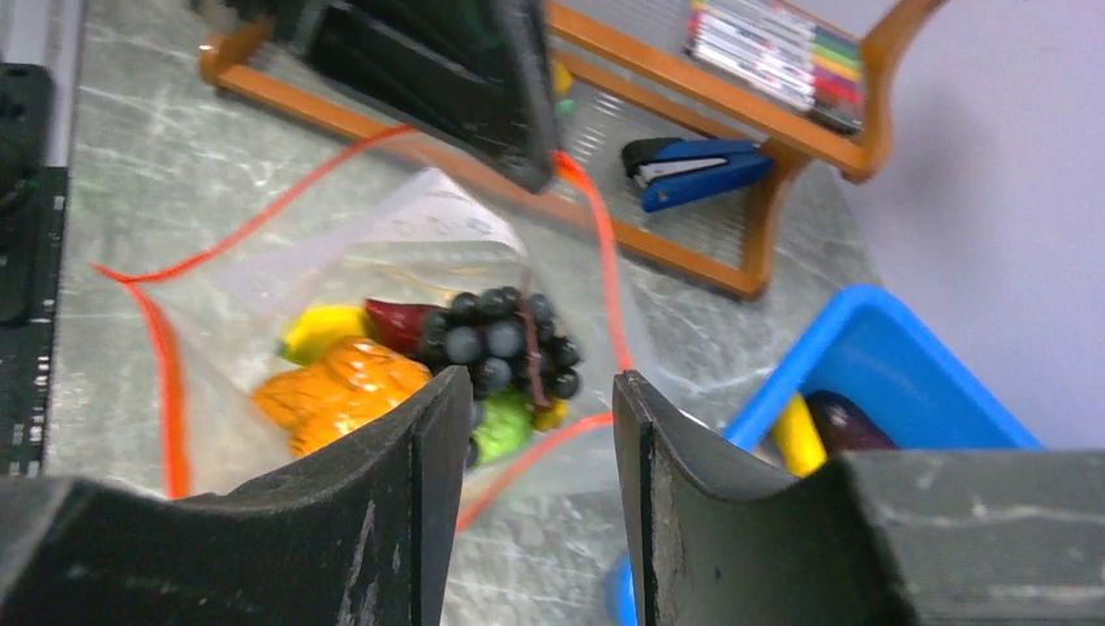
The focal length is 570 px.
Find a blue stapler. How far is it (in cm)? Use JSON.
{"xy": [684, 170], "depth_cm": 51.4}
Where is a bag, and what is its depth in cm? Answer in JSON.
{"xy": [297, 346], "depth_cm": 27.7}
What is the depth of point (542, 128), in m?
0.17
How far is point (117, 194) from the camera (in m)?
0.40
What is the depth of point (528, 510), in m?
0.40
